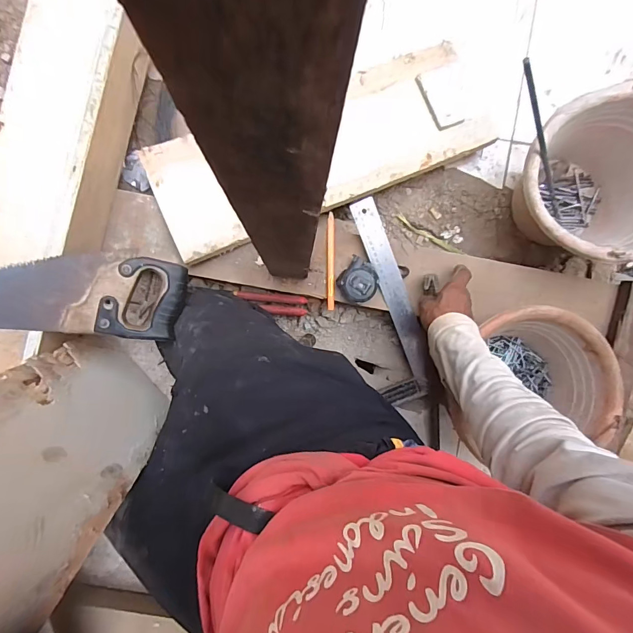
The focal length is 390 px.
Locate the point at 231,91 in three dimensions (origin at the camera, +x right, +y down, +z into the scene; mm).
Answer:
(-30, -77, 139)

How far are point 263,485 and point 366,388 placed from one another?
0.589 ft

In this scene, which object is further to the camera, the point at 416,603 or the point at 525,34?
the point at 525,34

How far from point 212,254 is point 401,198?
36.3 cm

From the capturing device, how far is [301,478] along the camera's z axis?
36.2 cm

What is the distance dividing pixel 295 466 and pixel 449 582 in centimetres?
19.7

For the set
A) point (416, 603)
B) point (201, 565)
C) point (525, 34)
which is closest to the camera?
point (416, 603)

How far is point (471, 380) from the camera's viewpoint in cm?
47.9

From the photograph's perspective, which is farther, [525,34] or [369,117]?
[525,34]

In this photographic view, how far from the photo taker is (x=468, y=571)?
0.658 ft

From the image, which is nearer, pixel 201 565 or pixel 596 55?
pixel 201 565

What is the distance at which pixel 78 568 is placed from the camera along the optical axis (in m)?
0.32

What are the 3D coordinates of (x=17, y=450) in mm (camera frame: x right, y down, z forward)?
(-297, 134, 358)

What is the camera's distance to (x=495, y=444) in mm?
421

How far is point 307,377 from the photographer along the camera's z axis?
48.2 centimetres

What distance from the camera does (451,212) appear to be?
751 mm

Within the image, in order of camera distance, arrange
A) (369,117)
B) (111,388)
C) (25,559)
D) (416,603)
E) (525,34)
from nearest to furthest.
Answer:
(416,603)
(25,559)
(111,388)
(369,117)
(525,34)

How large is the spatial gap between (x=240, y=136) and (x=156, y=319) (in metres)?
0.42

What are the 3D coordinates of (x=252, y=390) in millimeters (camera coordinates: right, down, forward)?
(-85, 98, 489)

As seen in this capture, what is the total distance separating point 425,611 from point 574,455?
0.718ft

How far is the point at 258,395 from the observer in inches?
18.99

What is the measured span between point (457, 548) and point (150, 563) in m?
0.42

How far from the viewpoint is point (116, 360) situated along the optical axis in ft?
2.09
